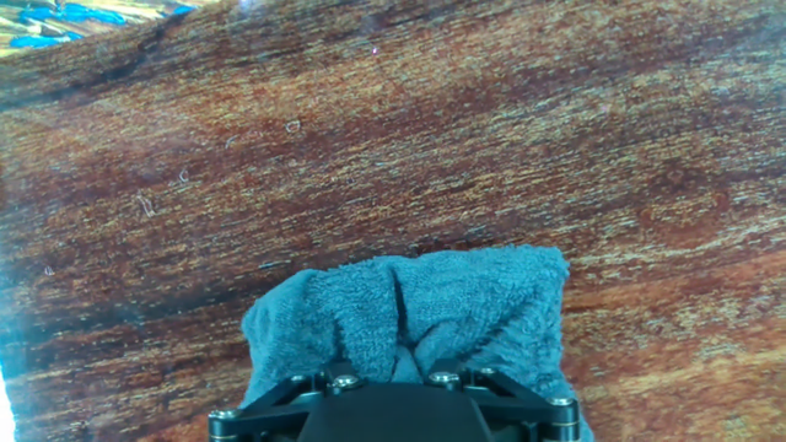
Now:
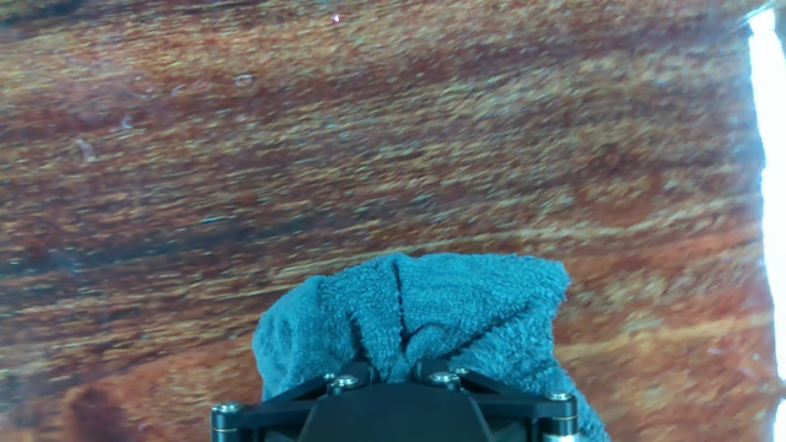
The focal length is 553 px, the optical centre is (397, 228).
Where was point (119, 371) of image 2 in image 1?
[185, 420]
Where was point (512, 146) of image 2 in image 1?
[567, 170]
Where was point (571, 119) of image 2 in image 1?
[628, 137]
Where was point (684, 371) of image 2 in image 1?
[768, 398]
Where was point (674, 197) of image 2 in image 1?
[745, 211]
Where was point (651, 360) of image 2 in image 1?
[730, 388]
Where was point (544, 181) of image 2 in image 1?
[604, 203]
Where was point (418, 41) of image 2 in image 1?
[463, 71]
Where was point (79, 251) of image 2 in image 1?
[142, 303]
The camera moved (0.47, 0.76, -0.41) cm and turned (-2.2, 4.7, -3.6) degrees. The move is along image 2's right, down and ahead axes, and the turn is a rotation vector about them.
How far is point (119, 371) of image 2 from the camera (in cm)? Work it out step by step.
Same point in image 1: (185, 420)
Lens distortion: small
Corrected for the turn = (185, 420) rotated by (2.2, -4.7, 3.6) degrees = (123, 388)
Shift in y = 388 - 371 = 17 px
Pixels from centre = 388 - 228 = 160 px
Depth = (focal length × move down - pixels from centre × move ahead) / shift = (553 × 0.76 - 160 × (-0.41)) / 17 = (420.28 - (-65.6)) / 17 = 485.88 / 17 = 28.6 cm
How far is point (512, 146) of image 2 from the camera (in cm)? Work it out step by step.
Same point in image 1: (567, 170)
Lens distortion: small
Corrected for the turn = (567, 170) rotated by (2.2, -4.7, 3.6) degrees = (523, 159)
Shift in y = 159 - 146 = 13 px
Pixels from centre = 159 - 228 = -69 px
Depth = (focal length × move down - pixels from centre × move ahead) / shift = (553 × 0.76 - (-69) × (-0.41)) / 13 = (420.28 - 28.29) / 13 = 391.99 / 13 = 30.2 cm
